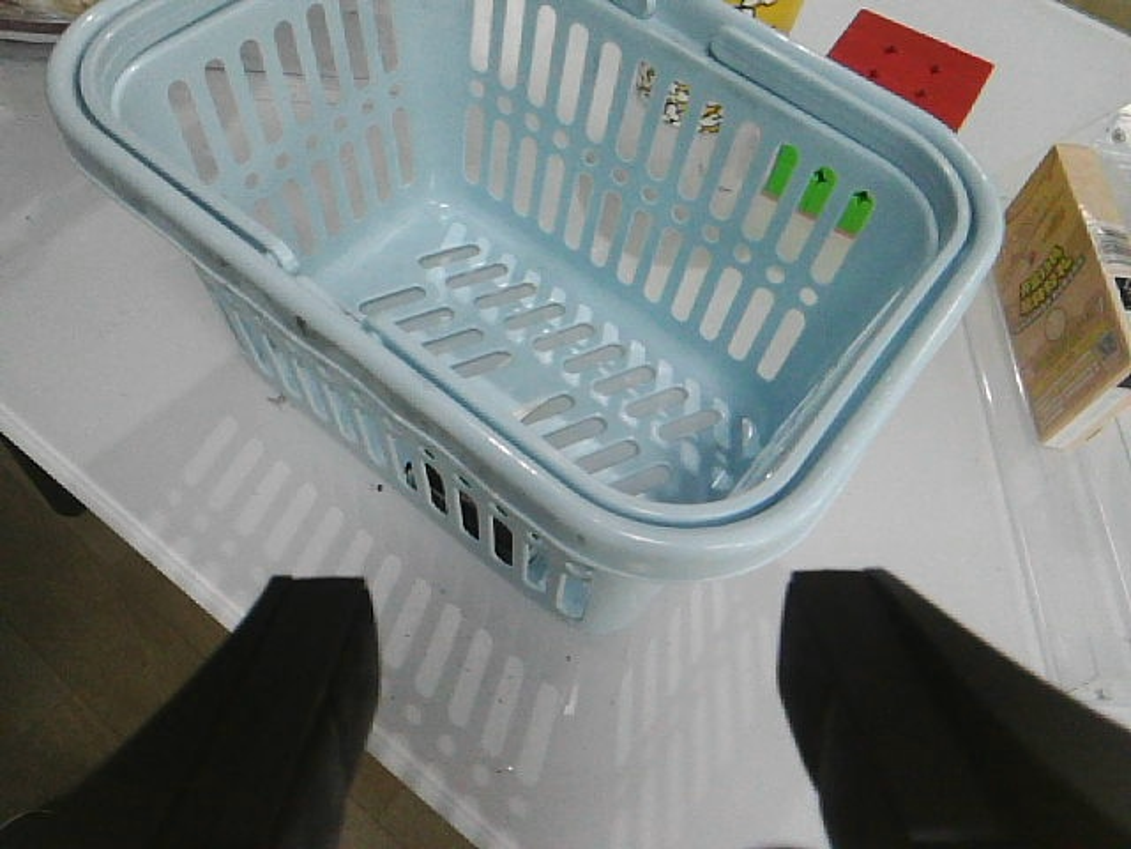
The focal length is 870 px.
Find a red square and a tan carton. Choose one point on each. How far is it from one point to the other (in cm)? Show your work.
Red square: pixel (910, 62), depth ≈ 52.7 cm
Tan carton: pixel (1061, 292), depth ≈ 48.3 cm
Gap in the image plane ≈ 15.8 cm
Depth gap = 52.7 − 48.3 = 4.4 cm
Straight-line distance = √(gap in the image plane² + depth gap²) = √(15.8² + 4.4²) = 16.4 cm
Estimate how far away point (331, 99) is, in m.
0.432
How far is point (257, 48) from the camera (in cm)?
38.2
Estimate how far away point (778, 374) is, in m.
0.453
